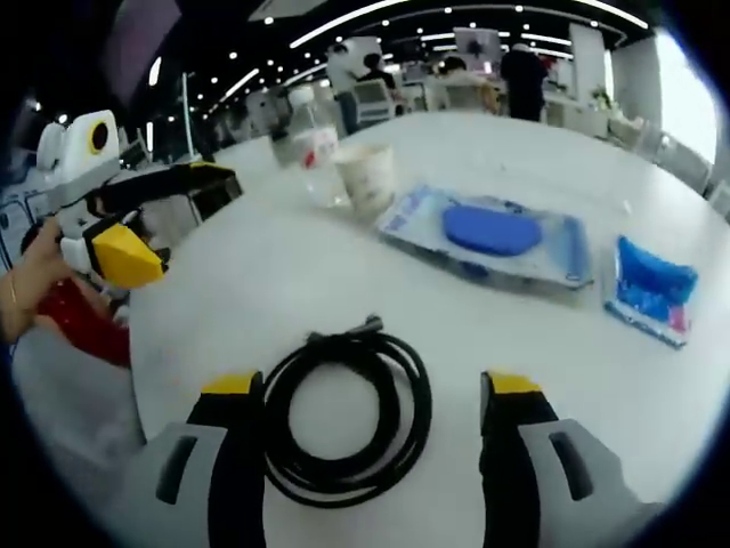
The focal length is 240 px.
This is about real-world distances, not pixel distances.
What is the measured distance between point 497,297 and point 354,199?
0.618ft

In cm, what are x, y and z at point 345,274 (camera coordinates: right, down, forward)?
(-2.3, 0.5, 22.6)

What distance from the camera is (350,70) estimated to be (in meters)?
2.511

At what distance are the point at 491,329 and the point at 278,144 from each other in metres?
5.426

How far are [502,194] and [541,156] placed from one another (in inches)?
8.98

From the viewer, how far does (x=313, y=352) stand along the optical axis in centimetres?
15.6

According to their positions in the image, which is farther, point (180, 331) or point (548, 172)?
point (548, 172)

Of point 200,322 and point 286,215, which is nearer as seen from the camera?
point 200,322

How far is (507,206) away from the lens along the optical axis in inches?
9.64

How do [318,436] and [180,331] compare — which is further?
[180,331]

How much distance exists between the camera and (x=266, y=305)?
0.218m

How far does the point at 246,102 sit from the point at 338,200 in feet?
18.269

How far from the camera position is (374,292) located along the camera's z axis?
203 mm

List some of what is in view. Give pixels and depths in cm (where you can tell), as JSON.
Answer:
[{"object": "coiled black cable", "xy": [346, 411]}, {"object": "blue disc", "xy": [496, 234], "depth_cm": 20.2}, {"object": "small blue packet", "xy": [650, 285]}, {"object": "plastic bottle", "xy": [310, 146], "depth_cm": 27.6}, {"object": "paper cup", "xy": [367, 177], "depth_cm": 24.6}, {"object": "white table", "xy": [228, 274], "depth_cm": 27.4}]

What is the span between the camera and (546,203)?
0.798ft

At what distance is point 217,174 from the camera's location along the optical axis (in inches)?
7.25

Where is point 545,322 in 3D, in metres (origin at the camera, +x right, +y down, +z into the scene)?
(0.131, 0.039, 0.142)

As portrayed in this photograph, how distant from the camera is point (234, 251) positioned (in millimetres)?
314
